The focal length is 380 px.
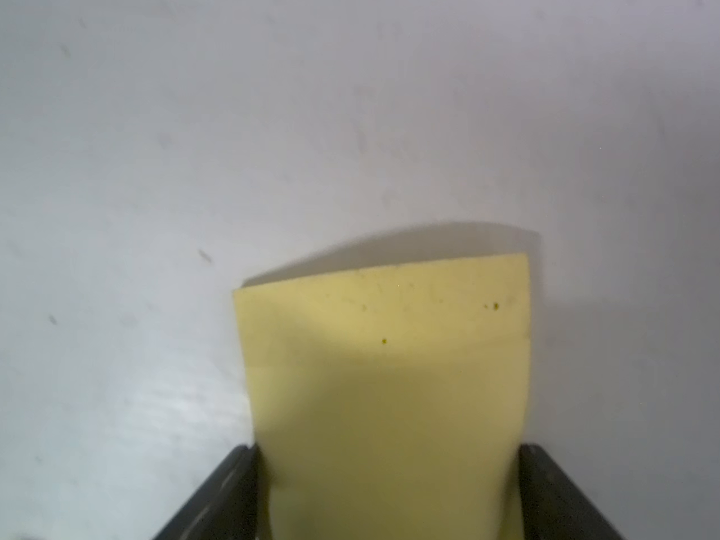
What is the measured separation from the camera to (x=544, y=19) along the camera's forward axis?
87 millimetres

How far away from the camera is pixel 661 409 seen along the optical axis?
0.093m

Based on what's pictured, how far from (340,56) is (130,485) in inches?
4.53

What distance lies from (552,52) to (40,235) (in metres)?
0.133

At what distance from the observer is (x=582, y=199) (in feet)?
0.295

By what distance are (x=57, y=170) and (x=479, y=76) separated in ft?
0.349

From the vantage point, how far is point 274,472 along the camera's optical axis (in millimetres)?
94

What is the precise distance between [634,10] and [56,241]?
0.151 meters

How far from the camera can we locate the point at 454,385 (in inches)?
3.42

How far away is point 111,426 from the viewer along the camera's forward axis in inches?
4.04

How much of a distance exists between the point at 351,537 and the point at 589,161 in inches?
3.96

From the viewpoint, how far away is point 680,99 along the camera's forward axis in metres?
0.086

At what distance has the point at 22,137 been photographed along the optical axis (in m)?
0.097

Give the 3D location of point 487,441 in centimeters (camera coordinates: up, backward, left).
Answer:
(-3.7, -8.9, -3.0)

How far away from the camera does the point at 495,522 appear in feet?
0.295

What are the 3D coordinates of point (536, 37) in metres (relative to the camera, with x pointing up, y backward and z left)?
(0.053, -0.087, -0.043)

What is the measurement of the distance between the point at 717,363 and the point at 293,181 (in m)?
0.114

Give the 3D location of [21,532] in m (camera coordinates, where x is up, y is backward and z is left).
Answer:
(-0.063, -0.107, 0.088)
